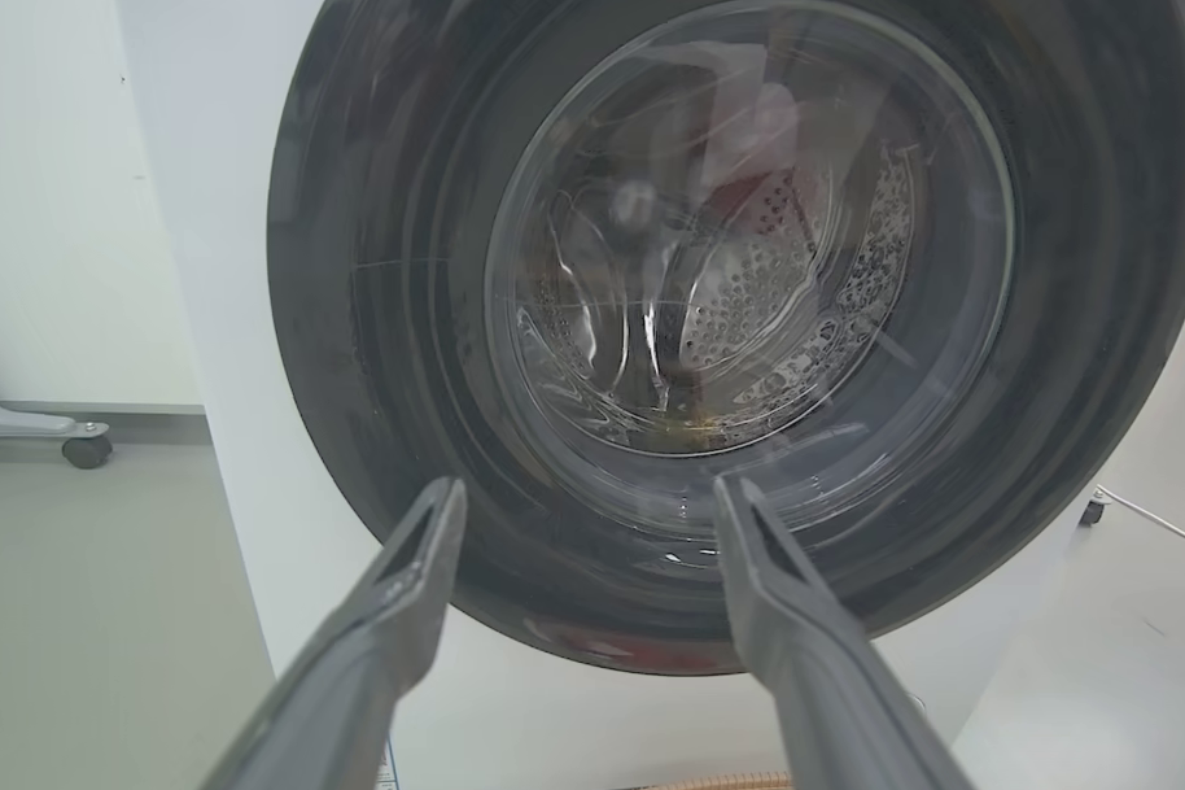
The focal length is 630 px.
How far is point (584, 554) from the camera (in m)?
0.413
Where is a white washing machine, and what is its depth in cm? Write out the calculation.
Position in the image: (632, 239)
Endpoints: (205, 394), (1145, 394)
Size in pixels = 1145 − 205 = 940 px
Real size ≈ 56.1 cm
Depth = focal length × real size ÷ size in pixels = 630 × 56.1 ÷ 940 = 37.6 cm
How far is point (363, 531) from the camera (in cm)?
40.0
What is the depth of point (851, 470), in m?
0.436
